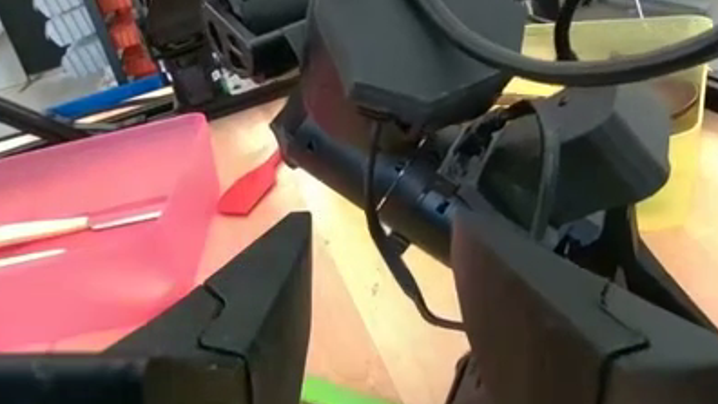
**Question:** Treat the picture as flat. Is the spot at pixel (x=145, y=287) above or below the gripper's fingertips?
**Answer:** below

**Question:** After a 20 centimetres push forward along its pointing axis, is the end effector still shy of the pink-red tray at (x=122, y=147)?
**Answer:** yep

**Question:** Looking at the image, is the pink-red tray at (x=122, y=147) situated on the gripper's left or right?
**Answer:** left

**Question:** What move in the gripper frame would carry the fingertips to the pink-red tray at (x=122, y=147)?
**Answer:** left by 18.5 centimetres; down by 13.3 centimetres; forward by 37.1 centimetres

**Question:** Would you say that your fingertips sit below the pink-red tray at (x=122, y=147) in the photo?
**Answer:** yep

